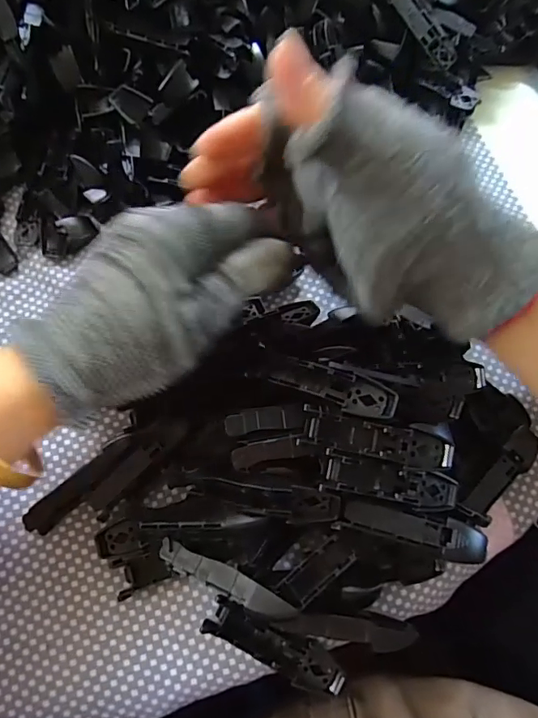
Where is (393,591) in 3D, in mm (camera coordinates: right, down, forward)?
(62, 117, 252)

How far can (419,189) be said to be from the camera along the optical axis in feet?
0.586

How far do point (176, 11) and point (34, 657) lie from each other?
349 mm

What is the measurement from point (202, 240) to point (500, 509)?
0.209 metres

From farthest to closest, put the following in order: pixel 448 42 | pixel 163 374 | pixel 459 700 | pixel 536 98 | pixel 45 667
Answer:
pixel 536 98, pixel 448 42, pixel 459 700, pixel 45 667, pixel 163 374

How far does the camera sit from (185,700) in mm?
238

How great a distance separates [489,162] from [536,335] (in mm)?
164

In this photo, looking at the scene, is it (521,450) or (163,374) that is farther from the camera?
(521,450)

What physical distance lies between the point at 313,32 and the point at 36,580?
0.350 m

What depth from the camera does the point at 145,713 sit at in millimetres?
237

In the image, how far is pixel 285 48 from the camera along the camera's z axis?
16.8 cm

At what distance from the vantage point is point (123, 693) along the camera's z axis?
236 millimetres

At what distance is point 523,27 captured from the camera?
0.358m

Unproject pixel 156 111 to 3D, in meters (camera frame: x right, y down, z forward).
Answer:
(-0.067, -0.148, 0.301)

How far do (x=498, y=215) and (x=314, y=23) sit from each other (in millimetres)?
201

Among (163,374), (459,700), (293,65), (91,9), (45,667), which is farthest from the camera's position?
(91,9)

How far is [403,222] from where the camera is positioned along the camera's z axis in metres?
0.188

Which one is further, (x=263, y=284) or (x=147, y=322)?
(x=263, y=284)

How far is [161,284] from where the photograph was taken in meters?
0.184

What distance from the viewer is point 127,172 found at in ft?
0.967

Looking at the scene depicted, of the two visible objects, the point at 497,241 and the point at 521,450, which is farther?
the point at 521,450

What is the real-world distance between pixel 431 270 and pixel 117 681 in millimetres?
234

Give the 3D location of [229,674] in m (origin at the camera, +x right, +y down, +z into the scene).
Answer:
(-0.019, 0.151, 0.240)
